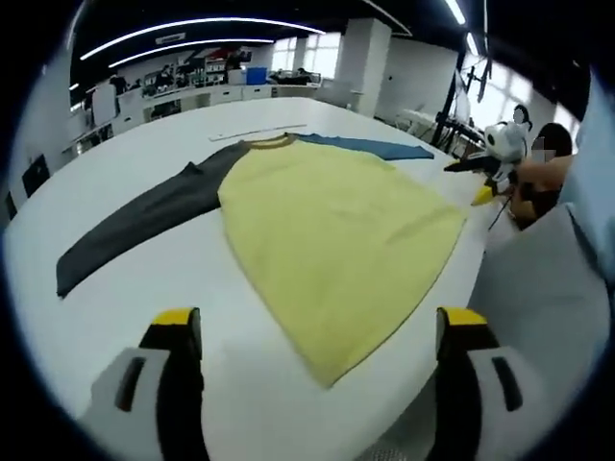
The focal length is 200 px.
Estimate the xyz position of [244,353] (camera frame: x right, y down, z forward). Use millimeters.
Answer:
(-56, 100, 127)

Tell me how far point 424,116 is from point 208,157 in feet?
7.859

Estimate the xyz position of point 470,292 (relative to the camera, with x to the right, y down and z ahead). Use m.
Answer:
(0.189, 0.082, 0.185)

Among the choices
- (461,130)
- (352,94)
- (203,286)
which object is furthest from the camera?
(352,94)

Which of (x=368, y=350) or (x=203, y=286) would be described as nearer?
(x=368, y=350)

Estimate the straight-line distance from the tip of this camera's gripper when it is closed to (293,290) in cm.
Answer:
5.6

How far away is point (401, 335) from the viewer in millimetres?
149

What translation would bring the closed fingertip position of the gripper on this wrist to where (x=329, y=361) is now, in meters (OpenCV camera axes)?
(0.012, 0.054, 0.006)

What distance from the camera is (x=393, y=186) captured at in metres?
0.338

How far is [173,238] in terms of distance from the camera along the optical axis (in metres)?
0.201

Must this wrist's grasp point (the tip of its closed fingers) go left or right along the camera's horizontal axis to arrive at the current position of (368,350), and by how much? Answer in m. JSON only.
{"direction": "right", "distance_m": 0.045}

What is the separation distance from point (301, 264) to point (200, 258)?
109 millimetres

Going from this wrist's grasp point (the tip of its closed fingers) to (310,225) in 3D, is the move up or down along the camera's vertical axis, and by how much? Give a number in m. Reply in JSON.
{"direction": "up", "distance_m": 0.051}

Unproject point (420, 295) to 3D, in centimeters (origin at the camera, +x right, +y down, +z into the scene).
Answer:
(10.9, 7.3, 18.2)

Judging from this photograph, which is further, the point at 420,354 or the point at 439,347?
the point at 420,354

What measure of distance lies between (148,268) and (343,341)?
0.217m

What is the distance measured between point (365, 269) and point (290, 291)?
0.263 feet

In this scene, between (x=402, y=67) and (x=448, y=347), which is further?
(x=402, y=67)

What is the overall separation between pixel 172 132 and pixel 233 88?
1869mm

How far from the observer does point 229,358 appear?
12.1 cm

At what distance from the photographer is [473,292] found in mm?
185

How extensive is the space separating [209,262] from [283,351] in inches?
4.63

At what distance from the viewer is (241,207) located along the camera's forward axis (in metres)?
0.249

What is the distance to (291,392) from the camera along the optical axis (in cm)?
10.9

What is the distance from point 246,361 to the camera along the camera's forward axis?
123 millimetres

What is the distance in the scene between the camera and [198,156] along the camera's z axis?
357 mm

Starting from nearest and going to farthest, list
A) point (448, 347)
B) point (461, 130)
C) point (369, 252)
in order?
point (448, 347) < point (369, 252) < point (461, 130)
